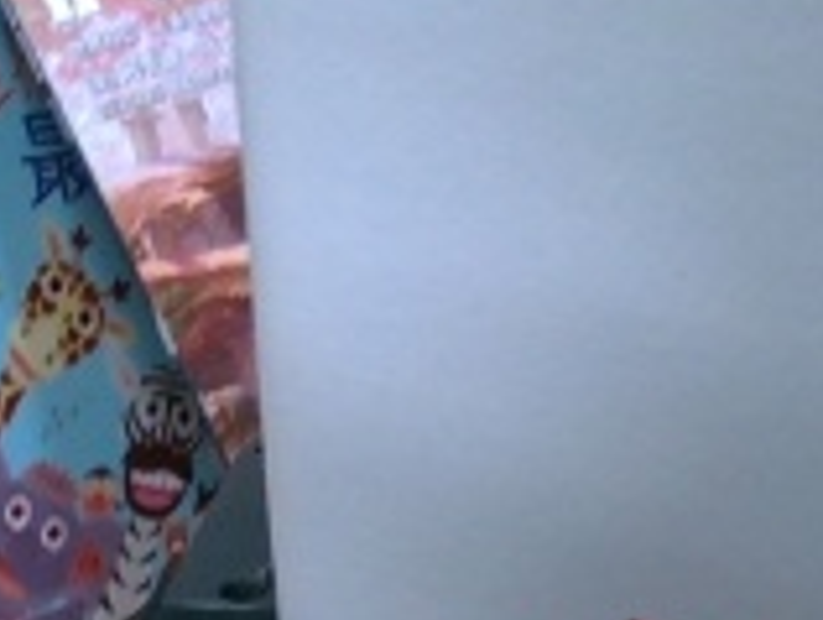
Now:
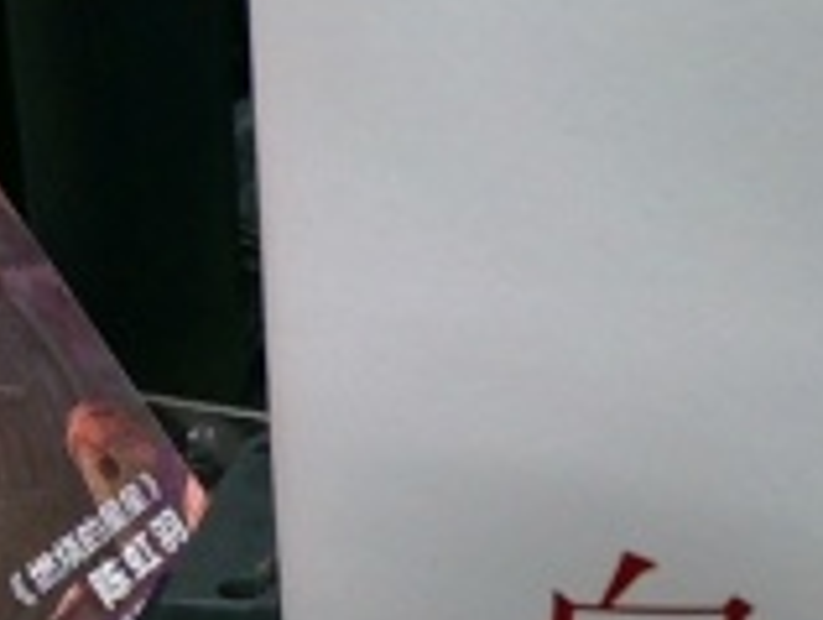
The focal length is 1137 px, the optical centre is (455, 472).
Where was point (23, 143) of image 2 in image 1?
hidden
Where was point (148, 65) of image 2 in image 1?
hidden
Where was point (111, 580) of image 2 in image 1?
hidden
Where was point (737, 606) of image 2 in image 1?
moved
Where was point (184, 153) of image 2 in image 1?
hidden
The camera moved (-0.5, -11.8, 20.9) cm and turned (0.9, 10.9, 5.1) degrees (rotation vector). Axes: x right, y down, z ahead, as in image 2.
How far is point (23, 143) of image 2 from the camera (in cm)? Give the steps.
Same point in image 1: hidden, so can't triangulate
Depth by eye ≈ 123.1 cm
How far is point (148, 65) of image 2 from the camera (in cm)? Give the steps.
Same point in image 1: hidden, so can't triangulate
Depth by eye ≈ 129.3 cm
